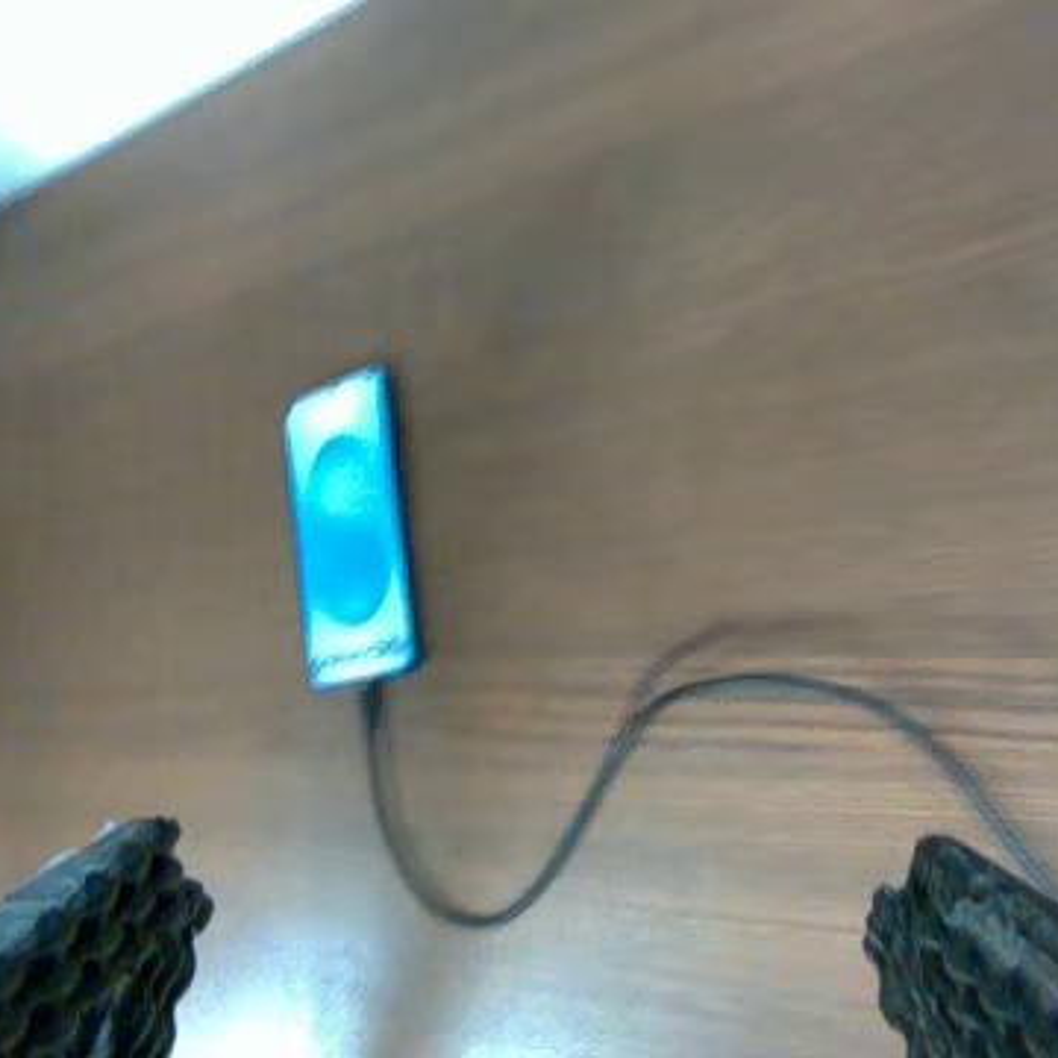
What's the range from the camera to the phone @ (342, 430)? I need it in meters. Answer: 0.511 meters
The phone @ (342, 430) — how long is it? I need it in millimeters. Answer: 161 millimeters
